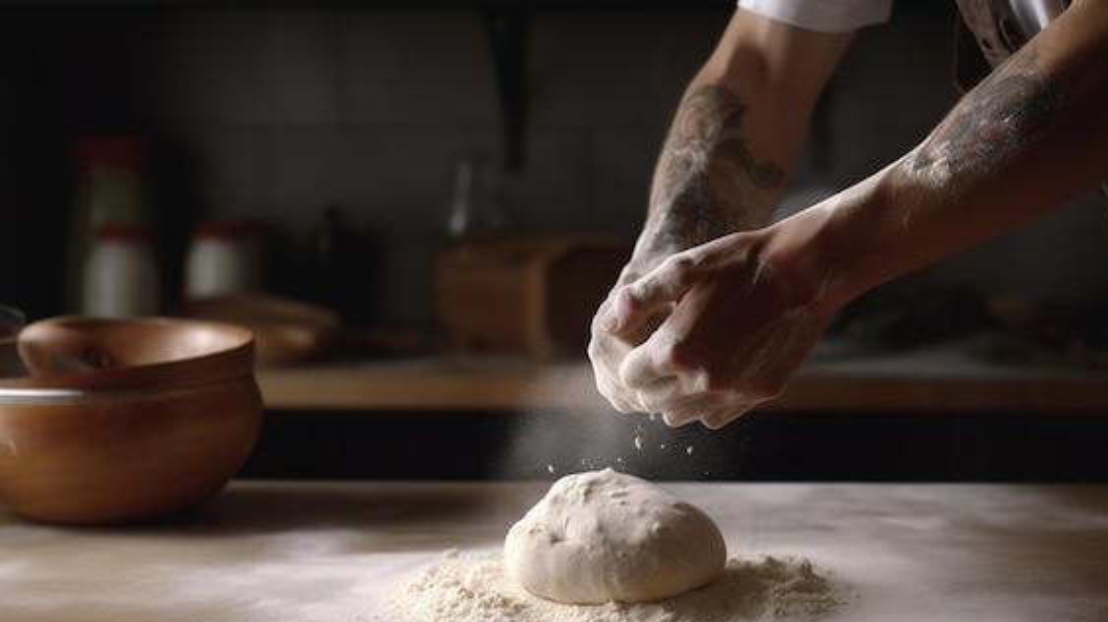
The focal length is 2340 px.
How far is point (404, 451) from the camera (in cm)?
286.5
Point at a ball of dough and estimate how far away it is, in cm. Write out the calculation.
Location: (613, 542)
Opposite edges: (506, 542), (725, 544)
Span in pixels = √((725 − 506)² + (544 − 542)²) = 219 px
Real span ≈ 17.7 cm
Distance from the camera = focal length × real span ÷ span in pixels = 2340 × 17.7 ÷ 219 = 189.1 cm
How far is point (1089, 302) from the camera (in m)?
3.169
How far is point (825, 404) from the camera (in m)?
2.771
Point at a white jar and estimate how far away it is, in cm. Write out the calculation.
Location: (119, 274)
Opposite edges: (119, 315), (121, 227)
Span in pixels = √((121 − 119)² + (315 − 227)²) = 88 px
Real span ≈ 11.7 cm
Distance from the camera = focal length × real span ÷ span in pixels = 2340 × 11.7 ÷ 88 = 311.1 cm
